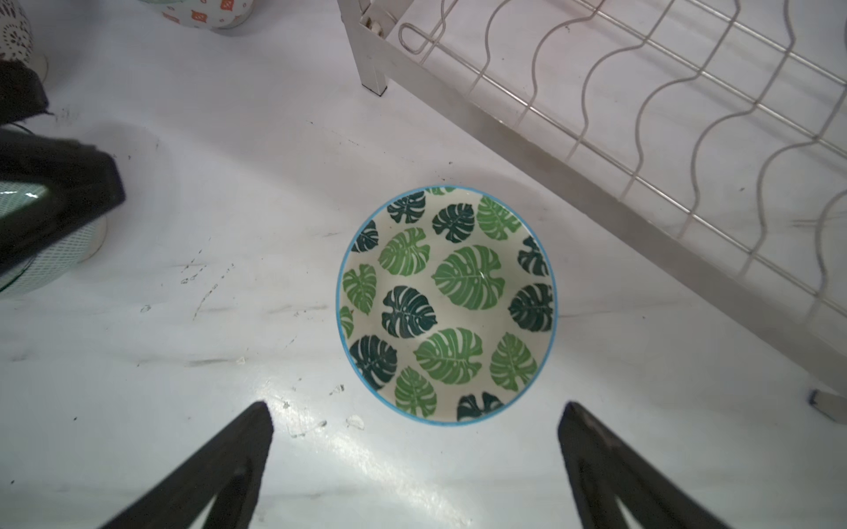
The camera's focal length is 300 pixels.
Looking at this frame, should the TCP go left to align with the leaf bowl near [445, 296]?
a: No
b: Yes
a
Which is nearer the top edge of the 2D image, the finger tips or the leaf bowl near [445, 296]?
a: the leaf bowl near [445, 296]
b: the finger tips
a
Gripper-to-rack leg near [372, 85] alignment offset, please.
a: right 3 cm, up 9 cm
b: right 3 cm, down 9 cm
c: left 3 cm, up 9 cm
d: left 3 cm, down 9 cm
c
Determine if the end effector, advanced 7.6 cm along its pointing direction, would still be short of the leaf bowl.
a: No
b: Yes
b
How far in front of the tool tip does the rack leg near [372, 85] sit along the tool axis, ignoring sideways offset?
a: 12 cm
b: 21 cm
b
